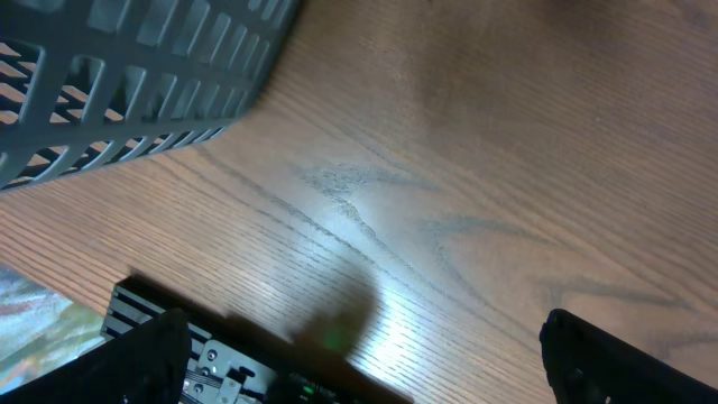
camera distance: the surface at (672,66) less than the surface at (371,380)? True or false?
true
